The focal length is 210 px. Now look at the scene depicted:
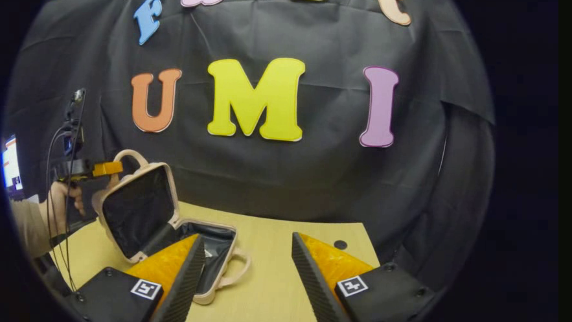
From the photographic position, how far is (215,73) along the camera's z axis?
734 mm

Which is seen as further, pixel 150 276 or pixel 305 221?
pixel 305 221

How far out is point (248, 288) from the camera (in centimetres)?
49.0

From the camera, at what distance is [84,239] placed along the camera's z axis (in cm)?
48.4

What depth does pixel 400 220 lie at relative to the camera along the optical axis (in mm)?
862

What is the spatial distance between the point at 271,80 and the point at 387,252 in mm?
1063

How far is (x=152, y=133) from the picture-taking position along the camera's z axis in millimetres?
865

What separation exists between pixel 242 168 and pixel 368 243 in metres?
0.61

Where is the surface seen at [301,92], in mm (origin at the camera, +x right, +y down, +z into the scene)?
(63, -270, 718)

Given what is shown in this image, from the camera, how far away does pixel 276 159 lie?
784mm

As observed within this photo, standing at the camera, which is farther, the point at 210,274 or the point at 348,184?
the point at 348,184

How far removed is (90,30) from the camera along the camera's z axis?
61.9 cm

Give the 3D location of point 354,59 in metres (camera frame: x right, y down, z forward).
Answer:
(0.271, -0.415, 0.677)

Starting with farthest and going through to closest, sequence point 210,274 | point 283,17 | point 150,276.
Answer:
point 283,17 > point 210,274 > point 150,276

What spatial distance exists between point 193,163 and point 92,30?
1217 millimetres

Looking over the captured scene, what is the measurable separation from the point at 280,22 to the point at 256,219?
91.7 cm

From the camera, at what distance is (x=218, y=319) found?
0.36m

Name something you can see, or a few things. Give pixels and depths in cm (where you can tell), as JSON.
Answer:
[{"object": "wooden table", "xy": [273, 297], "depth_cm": 46.6}, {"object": "suitcase", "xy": [159, 219]}]
